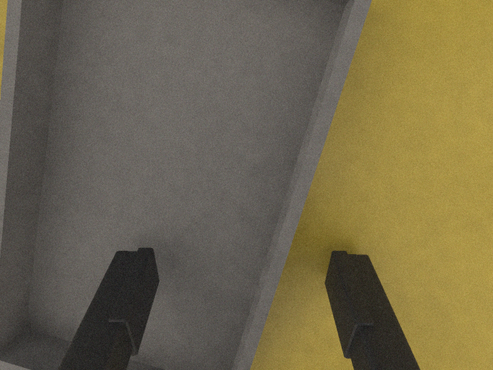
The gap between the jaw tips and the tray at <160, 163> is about 0.053 m.
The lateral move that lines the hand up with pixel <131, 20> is 0.041 m to the left.
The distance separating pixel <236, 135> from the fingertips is 0.052 m.
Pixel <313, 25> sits 0.110 m from the camera.
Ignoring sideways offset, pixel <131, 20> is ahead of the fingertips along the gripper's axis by 0.041 m.
